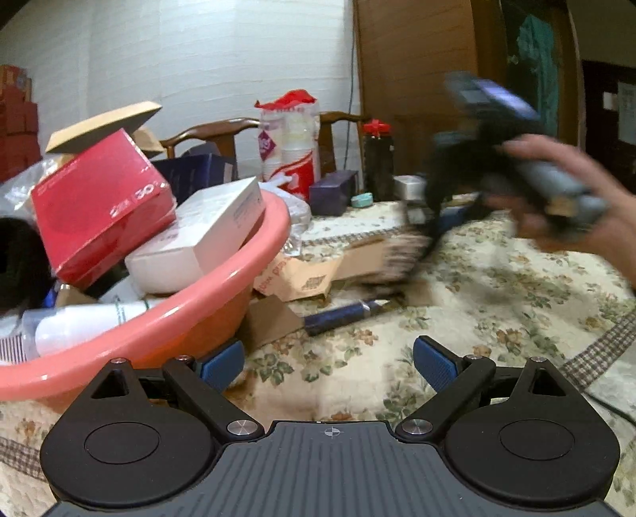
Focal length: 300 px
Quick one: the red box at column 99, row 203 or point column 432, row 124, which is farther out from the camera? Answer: point column 432, row 124
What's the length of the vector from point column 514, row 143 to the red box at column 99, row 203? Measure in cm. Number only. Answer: 28.7
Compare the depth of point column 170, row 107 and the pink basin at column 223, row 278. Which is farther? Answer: point column 170, row 107
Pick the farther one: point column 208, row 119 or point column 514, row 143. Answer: point column 208, row 119
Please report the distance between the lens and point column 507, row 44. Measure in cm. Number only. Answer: 68.4
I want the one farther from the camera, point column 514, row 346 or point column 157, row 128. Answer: point column 157, row 128
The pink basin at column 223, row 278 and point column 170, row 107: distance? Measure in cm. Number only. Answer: 137.6
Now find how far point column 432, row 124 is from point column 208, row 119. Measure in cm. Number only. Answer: 97.4
